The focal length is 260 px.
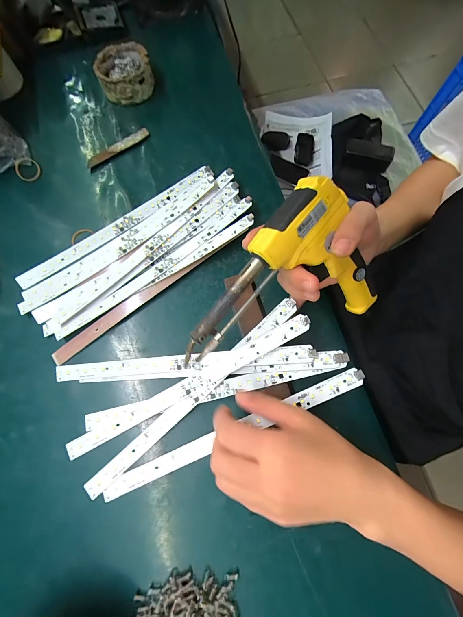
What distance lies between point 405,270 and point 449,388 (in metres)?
0.125

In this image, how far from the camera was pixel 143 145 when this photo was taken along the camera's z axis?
0.396 metres

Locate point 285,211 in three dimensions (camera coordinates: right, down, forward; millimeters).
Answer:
(43, -76, 206)

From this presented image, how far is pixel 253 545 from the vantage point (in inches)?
10.07

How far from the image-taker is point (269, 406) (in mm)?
221

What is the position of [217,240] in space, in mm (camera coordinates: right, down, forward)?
(-17, -84, 324)

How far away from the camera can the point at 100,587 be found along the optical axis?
24.3 cm

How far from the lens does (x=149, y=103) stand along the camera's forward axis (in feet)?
1.414

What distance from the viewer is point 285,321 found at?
0.885ft

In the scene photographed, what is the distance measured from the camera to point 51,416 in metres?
0.288

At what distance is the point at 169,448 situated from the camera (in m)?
0.274

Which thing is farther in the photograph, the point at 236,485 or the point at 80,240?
the point at 80,240

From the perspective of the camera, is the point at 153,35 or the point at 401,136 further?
the point at 401,136

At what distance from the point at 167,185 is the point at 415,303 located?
13.78 inches

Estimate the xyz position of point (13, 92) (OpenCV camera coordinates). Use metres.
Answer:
(-0.372, -0.369, 0.447)

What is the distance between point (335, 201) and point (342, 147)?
744mm

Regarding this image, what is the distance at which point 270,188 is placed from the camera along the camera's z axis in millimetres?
364

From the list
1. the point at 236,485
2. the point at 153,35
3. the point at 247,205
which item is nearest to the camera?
the point at 236,485

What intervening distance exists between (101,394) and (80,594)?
0.175 meters

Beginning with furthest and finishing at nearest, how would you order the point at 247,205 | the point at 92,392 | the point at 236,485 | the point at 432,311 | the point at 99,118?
1. the point at 99,118
2. the point at 247,205
3. the point at 92,392
4. the point at 432,311
5. the point at 236,485

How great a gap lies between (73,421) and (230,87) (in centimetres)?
54.7

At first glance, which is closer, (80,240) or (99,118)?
(80,240)

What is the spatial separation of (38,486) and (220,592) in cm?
20.5
